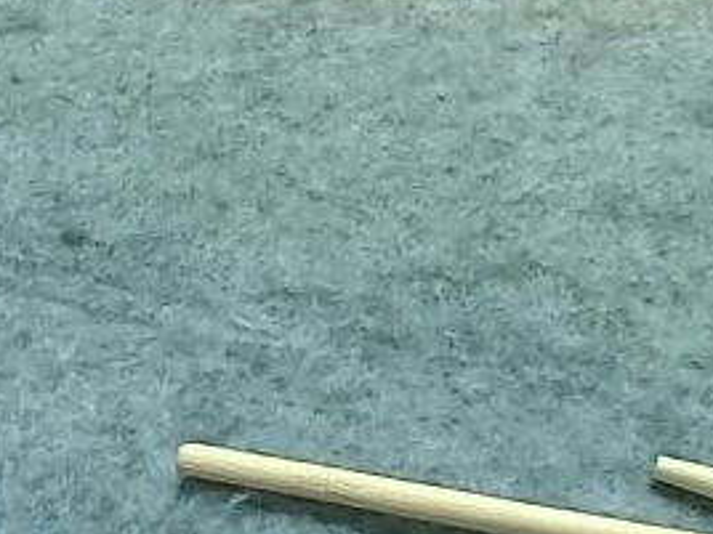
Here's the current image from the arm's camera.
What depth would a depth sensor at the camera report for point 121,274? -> Around 22.3 centimetres.
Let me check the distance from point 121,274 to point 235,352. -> Around 2.9 centimetres.
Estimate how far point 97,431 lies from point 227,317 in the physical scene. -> Around 3.2 centimetres.
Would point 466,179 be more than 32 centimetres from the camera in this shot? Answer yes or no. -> No.
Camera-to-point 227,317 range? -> Around 21.6 centimetres.
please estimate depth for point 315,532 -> Around 19.0 centimetres.
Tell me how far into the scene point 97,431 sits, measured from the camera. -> Around 20.3 centimetres.
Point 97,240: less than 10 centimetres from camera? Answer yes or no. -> No.
